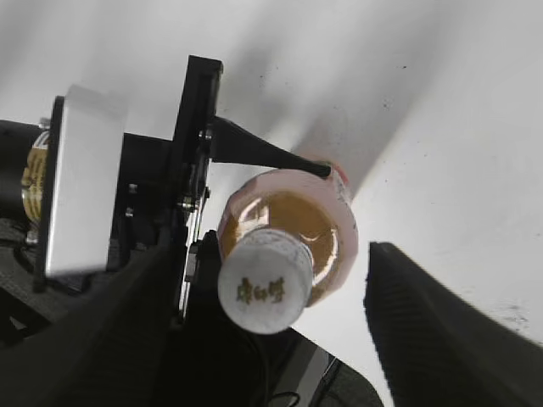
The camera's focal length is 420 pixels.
Operator: I want the one farther from the camera, the cap @ 264,291 or the point at 499,115. Answer in a sentence.
Robot: Between the cap @ 264,291 and the point at 499,115, the one lying at greater depth is the point at 499,115.
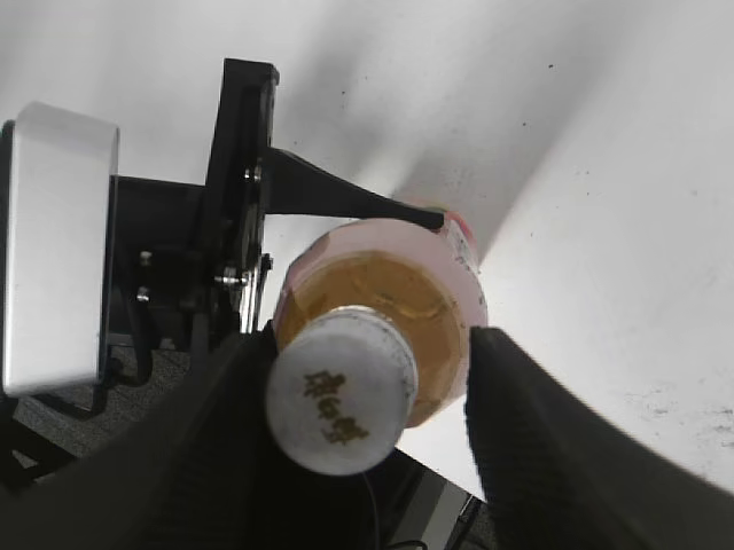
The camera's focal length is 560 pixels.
Operator: I want the one farther from the camera, the point at 684,351 or the dark logo @ 343,430. Answer in a sentence.
Robot: Between the point at 684,351 and the dark logo @ 343,430, the one lying at greater depth is the point at 684,351.
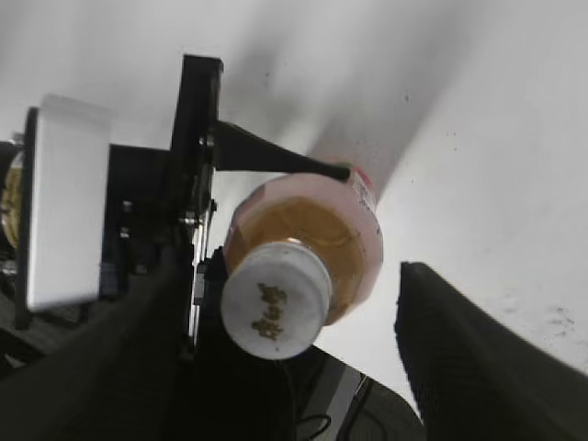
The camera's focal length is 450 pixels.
Operator: I want the one farther from the camera, the cap @ 274,298 or the point at 71,30. Answer in a sentence.
Robot: Between the cap @ 274,298 and the point at 71,30, the one lying at greater depth is the point at 71,30.
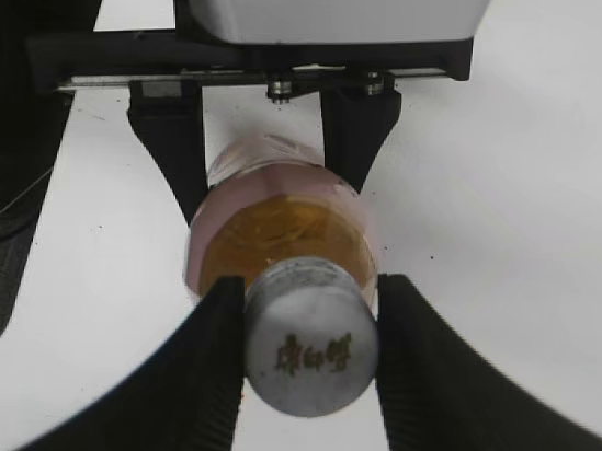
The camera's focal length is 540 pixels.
Operator: I want the one farther from the camera, the point at 490,102 or the grey-white cap @ 311,348. Answer in a sentence.
Robot: Between the point at 490,102 and the grey-white cap @ 311,348, the one lying at greater depth is the point at 490,102.
